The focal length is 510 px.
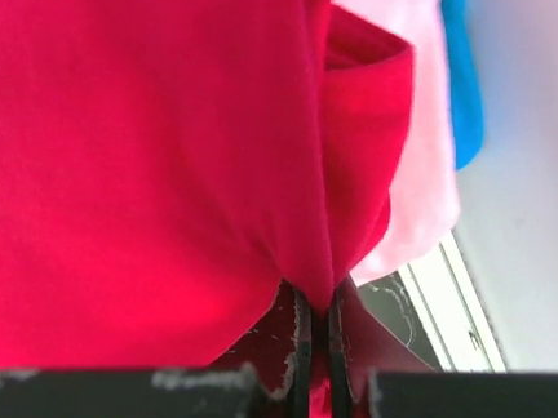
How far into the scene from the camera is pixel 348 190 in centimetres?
13.6

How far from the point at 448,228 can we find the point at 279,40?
0.135m

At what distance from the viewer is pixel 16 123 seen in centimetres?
14.8

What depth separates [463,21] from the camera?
23.3cm

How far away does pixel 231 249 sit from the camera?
5.83 inches

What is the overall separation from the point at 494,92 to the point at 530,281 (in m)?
0.115

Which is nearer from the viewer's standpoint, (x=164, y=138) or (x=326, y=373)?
(x=326, y=373)

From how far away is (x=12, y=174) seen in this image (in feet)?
0.501

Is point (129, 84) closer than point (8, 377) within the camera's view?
No

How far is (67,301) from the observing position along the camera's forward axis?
16.4 cm

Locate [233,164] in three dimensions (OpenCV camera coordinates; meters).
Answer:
(-0.012, -0.012, 0.138)

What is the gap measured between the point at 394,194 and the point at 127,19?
129 millimetres

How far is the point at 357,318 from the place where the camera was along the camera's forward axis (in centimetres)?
10.3

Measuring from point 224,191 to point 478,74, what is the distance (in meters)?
0.166

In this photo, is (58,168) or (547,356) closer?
(58,168)

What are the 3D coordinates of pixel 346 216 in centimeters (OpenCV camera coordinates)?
(1.8, 0.2, 13.6)

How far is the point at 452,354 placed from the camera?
0.326 metres

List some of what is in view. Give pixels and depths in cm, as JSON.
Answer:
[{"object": "turquoise blue t-shirt", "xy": [456, 27], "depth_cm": 23.3}, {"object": "red cloth", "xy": [102, 119], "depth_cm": 14.6}, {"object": "pink t-shirt", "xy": [392, 41], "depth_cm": 14.6}, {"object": "metal rail", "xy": [456, 301], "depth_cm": 32.0}]
